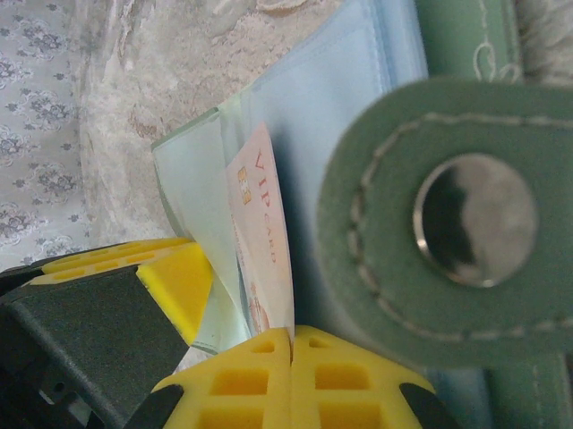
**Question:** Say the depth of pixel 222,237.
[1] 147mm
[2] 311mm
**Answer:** [1] 147mm

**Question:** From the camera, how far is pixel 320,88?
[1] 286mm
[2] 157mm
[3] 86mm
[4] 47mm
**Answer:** [3] 86mm

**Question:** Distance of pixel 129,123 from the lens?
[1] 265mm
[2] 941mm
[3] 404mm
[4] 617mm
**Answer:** [1] 265mm

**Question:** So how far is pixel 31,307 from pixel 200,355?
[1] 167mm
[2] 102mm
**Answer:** [2] 102mm

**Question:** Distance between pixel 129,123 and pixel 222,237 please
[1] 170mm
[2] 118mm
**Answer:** [1] 170mm

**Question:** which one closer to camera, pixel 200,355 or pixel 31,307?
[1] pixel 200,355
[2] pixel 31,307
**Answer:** [2] pixel 31,307

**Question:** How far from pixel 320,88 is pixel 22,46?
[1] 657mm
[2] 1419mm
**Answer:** [1] 657mm

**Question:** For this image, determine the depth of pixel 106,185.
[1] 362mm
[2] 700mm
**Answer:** [1] 362mm

